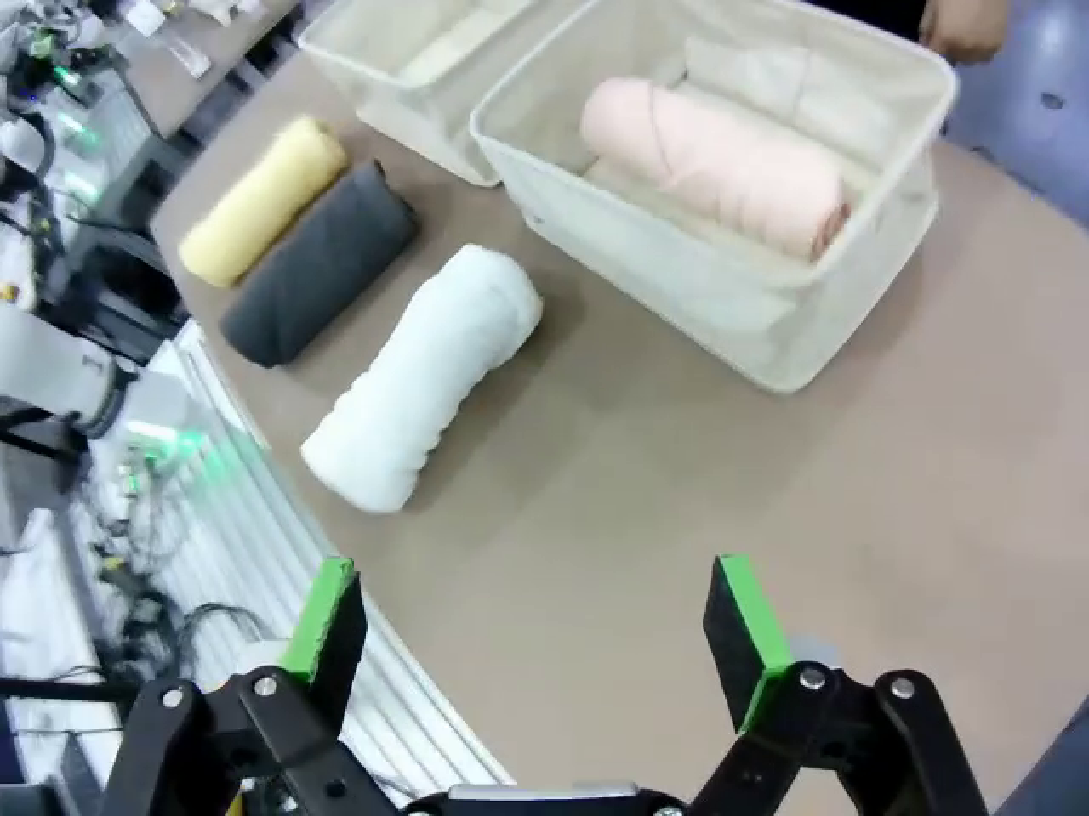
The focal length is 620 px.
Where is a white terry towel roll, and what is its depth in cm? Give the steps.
Position in the image: (427, 376)
Endpoints: (338, 493), (513, 259)
Span in the image = √((513 − 338)² + (493 − 259)²) = 292 px
Actual span ≈ 20.9 cm
Depth = focal length × actual span ÷ span in the image = 620 × 20.9 ÷ 292 = 44.4 cm
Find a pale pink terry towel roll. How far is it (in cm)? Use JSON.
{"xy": [715, 162], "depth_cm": 39.8}
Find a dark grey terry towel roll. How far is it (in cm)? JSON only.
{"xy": [319, 262], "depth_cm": 51.4}
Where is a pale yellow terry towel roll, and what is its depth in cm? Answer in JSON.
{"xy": [261, 203], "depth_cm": 58.7}
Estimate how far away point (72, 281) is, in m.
1.476
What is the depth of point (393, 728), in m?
0.581
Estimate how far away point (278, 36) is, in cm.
128.3
